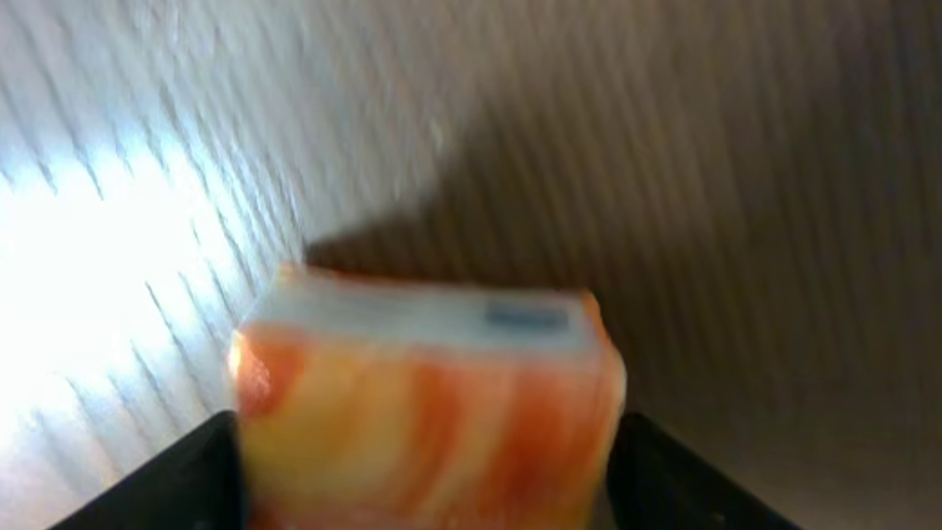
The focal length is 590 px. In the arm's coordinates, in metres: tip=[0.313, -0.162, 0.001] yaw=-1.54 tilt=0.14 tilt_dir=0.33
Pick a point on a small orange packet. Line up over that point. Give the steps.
Small orange packet: at (429, 393)
Spot straight below the gripper: (417, 445)
Error right in the image ≈ 0.003 m
Error up in the image ≈ 0.018 m
Image right, in the arm's axes = (cos(yaw), sin(yaw)) = (cos(-1.54), sin(-1.54)) = (0.031, -1.000)
Image up, in the arm's axes = (-sin(yaw), cos(yaw)) = (1.000, 0.031)
Move = error right × image right + error up × image up = 0.003 × (0.031, -1.000) + 0.018 × (1.000, 0.031) = (0.018, -0.002) m
Goal = tip + move = (0.313, -0.162) + (0.018, -0.002) = (0.331, -0.164) m
Distance to move = √(0.018² + (-0.002)²) = 0.018 m
Lined up before moving (within 0.02 m)? 0.018 < 0.02, so yes
